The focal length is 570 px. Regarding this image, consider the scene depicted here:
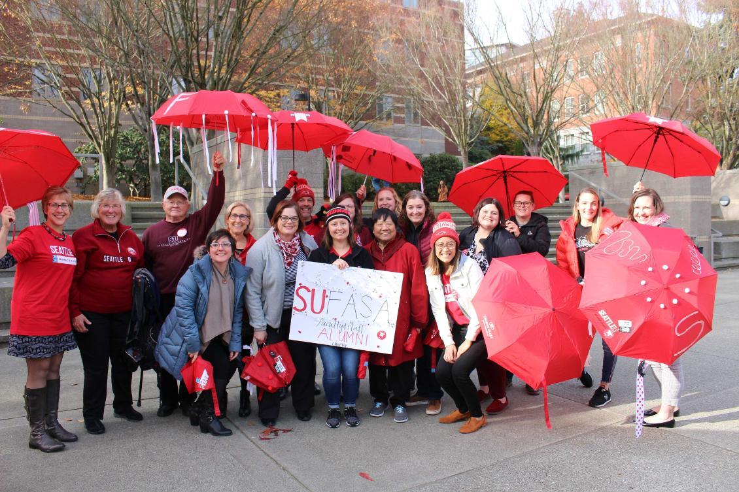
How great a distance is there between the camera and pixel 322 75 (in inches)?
771

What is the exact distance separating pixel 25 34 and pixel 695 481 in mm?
16855

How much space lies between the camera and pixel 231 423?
4555 mm

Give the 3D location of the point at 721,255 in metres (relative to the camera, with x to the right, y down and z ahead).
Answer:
(8.48, 0.22, 13.65)

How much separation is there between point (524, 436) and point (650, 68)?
18261 mm

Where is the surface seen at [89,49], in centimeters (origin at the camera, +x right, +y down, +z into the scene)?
(-621, -437, 1258)

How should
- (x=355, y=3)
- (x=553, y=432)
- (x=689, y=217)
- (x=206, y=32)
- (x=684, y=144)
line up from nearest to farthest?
(x=553, y=432)
(x=684, y=144)
(x=206, y=32)
(x=689, y=217)
(x=355, y=3)

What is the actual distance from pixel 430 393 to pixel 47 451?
2880 mm

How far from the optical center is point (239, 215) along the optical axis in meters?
4.62

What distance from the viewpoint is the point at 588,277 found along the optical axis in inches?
148

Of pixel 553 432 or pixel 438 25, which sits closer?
pixel 553 432

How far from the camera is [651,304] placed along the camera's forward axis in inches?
137

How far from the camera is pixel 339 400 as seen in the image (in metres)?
4.56

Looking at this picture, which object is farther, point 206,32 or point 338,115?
point 338,115

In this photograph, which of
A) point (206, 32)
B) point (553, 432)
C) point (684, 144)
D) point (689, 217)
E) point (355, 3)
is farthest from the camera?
point (355, 3)

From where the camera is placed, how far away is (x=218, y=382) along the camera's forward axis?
4.36m

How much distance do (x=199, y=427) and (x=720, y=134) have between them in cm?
2489

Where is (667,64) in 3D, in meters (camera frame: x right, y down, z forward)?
(9.78, -5.97, 18.59)

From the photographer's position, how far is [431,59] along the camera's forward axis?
19578 mm

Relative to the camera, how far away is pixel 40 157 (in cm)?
430

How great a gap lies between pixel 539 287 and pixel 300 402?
212cm

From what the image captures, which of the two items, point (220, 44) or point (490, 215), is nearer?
point (490, 215)

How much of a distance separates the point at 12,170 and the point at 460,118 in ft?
62.8
